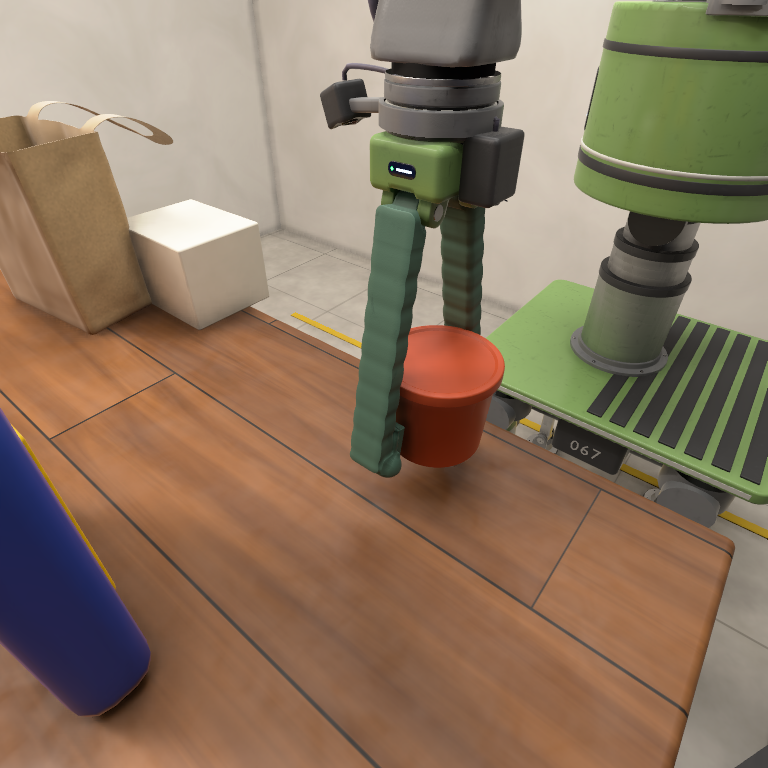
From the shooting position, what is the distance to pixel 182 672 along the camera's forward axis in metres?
0.319

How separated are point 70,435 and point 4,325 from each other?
0.280m

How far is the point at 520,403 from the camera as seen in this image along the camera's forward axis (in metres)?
1.030

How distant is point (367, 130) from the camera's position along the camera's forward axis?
2285 mm

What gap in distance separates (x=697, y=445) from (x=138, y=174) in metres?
2.409

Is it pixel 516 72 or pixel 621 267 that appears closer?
pixel 621 267

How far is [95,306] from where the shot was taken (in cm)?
62.1

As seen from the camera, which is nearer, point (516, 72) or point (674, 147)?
point (674, 147)

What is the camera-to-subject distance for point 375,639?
33.6cm

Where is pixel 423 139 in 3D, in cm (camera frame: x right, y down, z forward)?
(2.1, -12.9, 26.2)

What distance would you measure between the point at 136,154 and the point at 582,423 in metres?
2.245

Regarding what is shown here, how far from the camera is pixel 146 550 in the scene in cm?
38.9

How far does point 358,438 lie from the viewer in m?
0.369

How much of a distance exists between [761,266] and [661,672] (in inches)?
68.09

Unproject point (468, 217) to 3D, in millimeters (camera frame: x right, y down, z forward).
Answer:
(56, -111, 331)

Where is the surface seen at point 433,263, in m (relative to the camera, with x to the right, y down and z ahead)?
(0.242, -0.588, 2.415)

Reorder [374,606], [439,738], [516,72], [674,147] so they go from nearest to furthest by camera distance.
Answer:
1. [439,738]
2. [374,606]
3. [674,147]
4. [516,72]

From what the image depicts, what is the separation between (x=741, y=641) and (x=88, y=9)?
2.864m

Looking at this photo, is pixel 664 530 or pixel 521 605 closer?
pixel 521 605

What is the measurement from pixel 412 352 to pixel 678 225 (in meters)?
0.694

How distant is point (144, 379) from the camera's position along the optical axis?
22.11 inches

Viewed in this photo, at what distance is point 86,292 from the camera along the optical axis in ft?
1.982

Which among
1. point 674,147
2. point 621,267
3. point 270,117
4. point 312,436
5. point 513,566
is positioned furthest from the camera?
point 270,117
